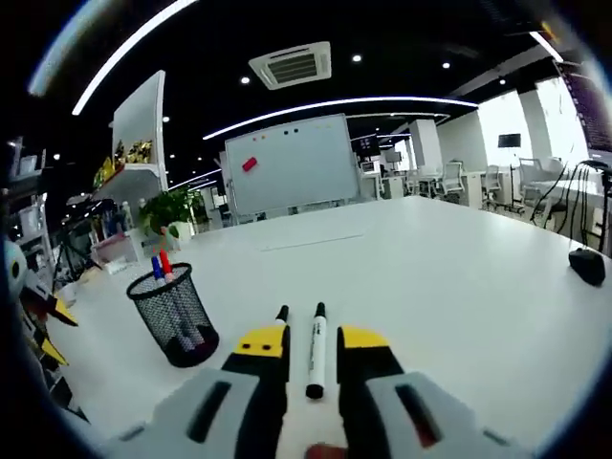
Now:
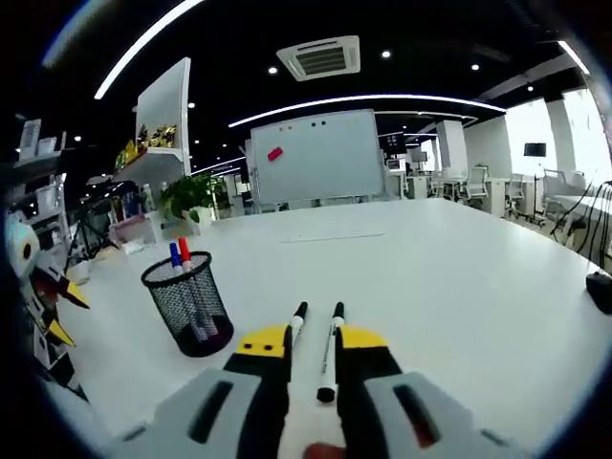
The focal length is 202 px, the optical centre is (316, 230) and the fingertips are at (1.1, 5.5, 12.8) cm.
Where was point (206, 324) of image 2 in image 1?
[191, 334]
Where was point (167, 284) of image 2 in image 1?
[151, 295]
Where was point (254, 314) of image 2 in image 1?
[237, 321]
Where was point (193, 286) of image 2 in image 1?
[176, 296]
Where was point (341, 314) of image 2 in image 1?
[323, 313]
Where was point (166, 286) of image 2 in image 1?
[151, 297]
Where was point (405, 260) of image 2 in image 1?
[384, 258]
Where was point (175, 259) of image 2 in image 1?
[157, 272]
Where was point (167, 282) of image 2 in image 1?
[151, 293]
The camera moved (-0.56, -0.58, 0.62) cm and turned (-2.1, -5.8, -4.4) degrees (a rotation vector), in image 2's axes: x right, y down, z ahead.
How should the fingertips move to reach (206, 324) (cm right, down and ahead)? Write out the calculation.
Match in image 1: (191, 334)
Lens distortion: too large to triangulate
Depth by eye ≈ 16.7 cm
Right of the camera ≈ -11.3 cm
Down from the camera ≈ 9.7 cm
From the fingertips = (right, down, depth) - fingertips = (-11.3, 9.7, 16.7) - (1.1, 5.5, 12.8) = (-12.4, 4.2, 3.9) cm
Would closing now pinch that exact spot? no
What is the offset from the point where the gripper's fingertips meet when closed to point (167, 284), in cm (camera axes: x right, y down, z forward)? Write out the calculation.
Match in image 1: (151, 295)
Lens distortion: too large to triangulate
Depth by eye ≈ 13.9 cm
Right of the camera ≈ -13.3 cm
Down from the camera ≈ 4.9 cm
From the fingertips = (right, down, depth) - fingertips = (-13.3, 4.9, 13.9) - (1.1, 5.5, 12.8) = (-14.4, -0.6, 1.1) cm
Would closing now pinch that exact spot? no
